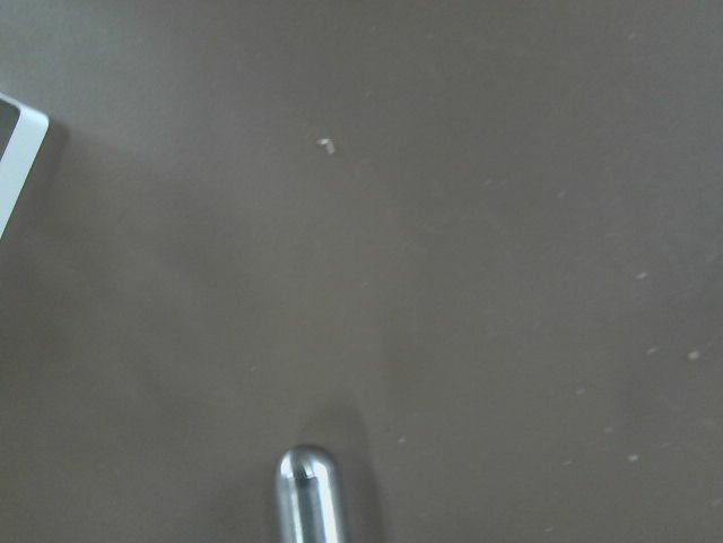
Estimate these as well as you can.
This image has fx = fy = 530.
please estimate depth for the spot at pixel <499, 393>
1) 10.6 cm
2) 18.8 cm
2
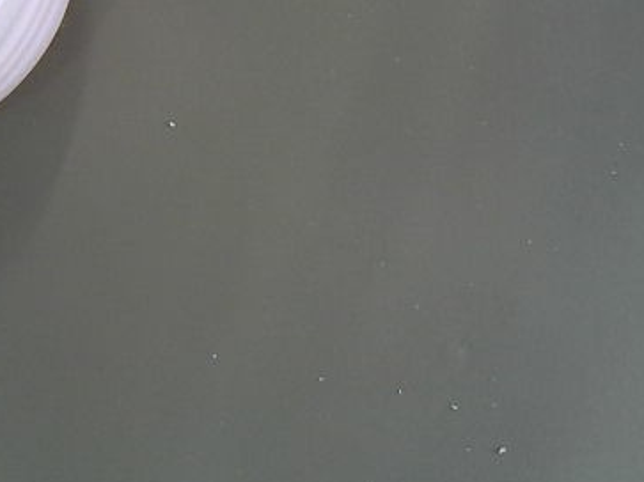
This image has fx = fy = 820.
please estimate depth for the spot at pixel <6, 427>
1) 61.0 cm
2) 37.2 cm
2
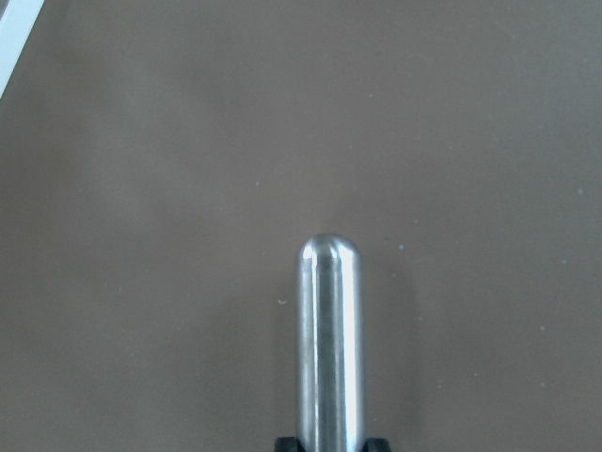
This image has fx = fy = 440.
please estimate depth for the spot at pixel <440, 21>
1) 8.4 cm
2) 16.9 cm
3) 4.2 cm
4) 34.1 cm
2
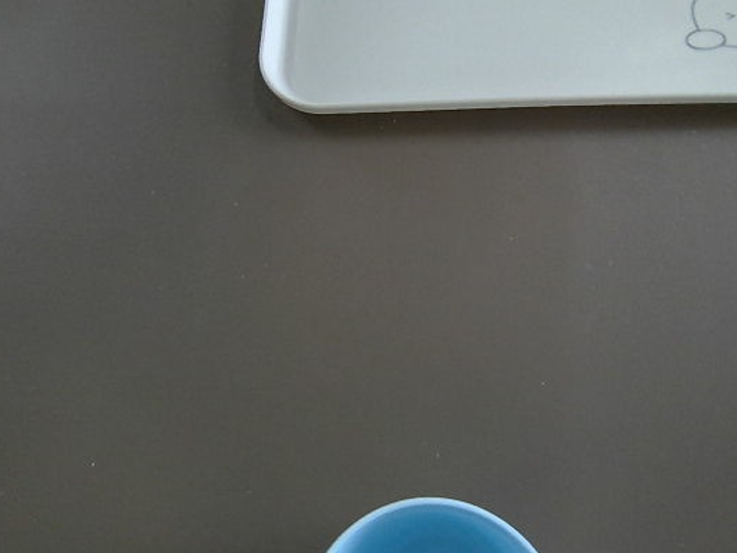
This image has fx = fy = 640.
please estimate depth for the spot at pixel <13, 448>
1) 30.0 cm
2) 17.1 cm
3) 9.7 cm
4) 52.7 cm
1
